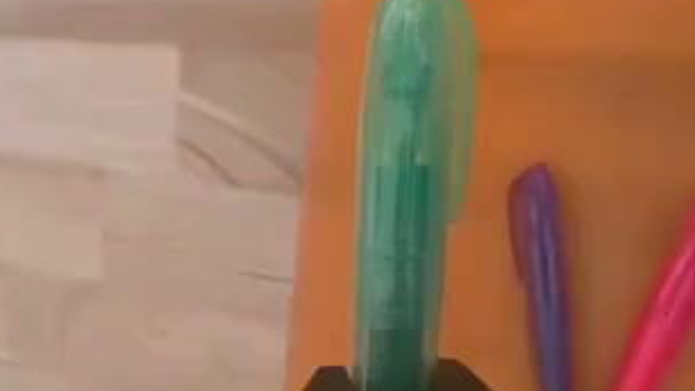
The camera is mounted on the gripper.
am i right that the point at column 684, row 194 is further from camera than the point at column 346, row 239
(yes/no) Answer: no
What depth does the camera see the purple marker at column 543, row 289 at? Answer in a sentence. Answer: It's about 8.2 inches away.
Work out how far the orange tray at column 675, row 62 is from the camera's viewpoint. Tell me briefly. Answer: Somewhere near 7.7 inches.
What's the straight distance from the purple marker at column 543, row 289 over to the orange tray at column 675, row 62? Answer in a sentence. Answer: I get 2.7 inches.
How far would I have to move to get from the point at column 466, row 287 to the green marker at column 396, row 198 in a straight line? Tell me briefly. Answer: Around 5.4 inches, point to point.
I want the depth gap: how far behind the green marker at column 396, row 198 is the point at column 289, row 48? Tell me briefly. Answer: About 6.0 inches.
